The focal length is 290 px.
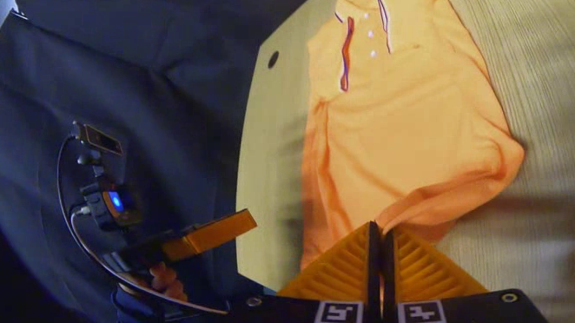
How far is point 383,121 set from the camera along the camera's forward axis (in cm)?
31.5

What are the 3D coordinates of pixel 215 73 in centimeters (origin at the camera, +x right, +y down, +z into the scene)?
(-27.0, -33.3, 93.0)

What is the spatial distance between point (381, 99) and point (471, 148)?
145 mm

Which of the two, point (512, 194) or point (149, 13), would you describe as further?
point (149, 13)

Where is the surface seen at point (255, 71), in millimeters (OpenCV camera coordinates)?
(-101, -283, 763)

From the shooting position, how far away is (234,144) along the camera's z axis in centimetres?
106.3

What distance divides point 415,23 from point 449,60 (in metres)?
0.094

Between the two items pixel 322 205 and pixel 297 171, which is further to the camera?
pixel 297 171

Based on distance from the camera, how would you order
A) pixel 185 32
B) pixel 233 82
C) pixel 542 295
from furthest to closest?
1. pixel 233 82
2. pixel 185 32
3. pixel 542 295

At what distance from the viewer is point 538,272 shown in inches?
5.53

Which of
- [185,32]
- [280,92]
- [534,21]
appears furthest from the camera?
[185,32]

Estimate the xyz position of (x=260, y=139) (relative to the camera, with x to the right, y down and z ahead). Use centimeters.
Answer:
(-6.1, -5.3, 61.6)

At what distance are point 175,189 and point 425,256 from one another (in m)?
1.049

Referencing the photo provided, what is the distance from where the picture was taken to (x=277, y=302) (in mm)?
84

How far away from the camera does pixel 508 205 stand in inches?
6.96

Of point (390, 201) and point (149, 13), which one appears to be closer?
point (390, 201)

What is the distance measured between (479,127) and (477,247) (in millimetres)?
127

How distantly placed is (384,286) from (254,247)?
489 mm

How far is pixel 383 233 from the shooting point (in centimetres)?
13.4

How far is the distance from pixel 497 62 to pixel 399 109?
129 mm

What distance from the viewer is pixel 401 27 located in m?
0.310

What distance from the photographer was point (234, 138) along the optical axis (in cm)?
105.3

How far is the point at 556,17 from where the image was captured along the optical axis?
0.434 ft
